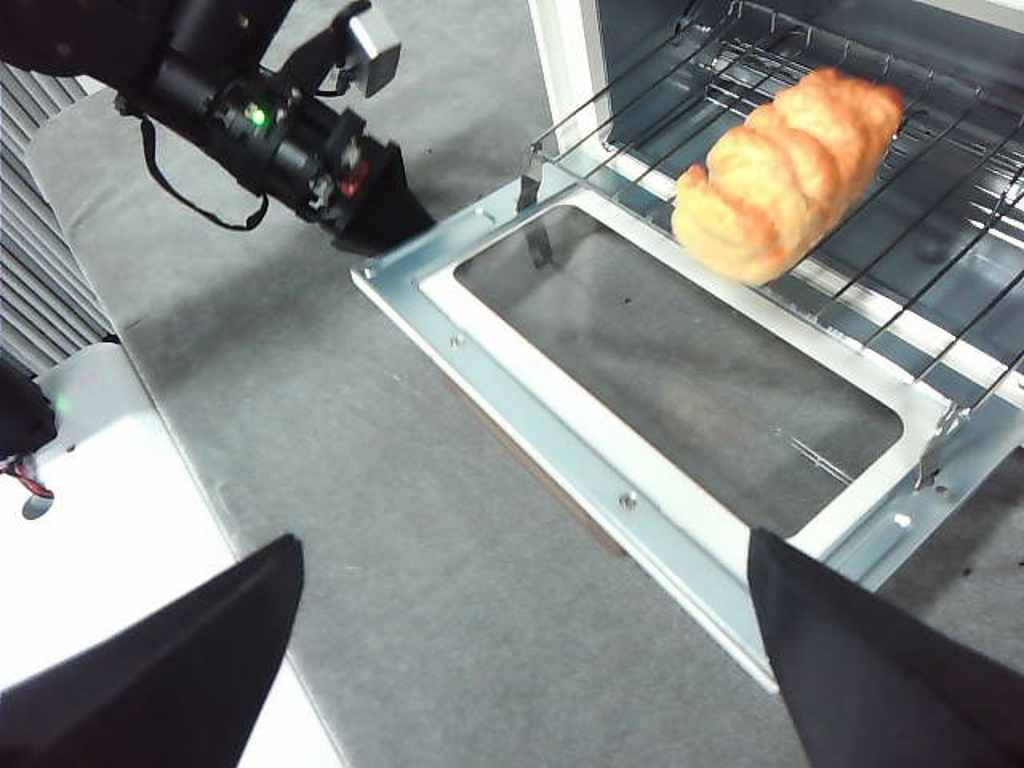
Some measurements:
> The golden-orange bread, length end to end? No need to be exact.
Lengthwise, the golden-orange bread comes in at around 11 cm.
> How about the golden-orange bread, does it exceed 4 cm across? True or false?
True
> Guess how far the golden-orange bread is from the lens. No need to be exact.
The range from the camera to the golden-orange bread is 29 cm.
